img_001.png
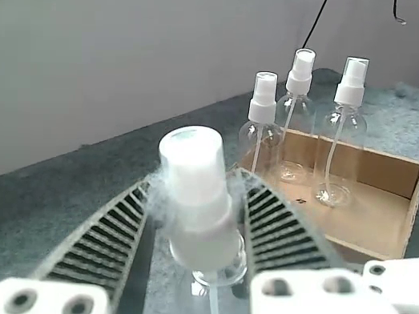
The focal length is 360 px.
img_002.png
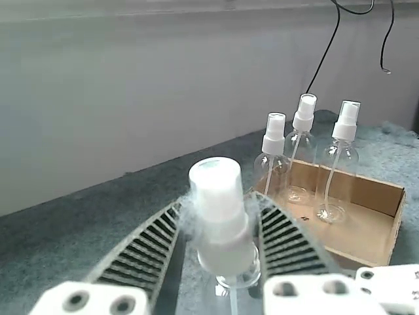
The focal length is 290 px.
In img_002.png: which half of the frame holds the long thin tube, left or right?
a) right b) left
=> a)
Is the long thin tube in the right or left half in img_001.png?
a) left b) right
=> b)
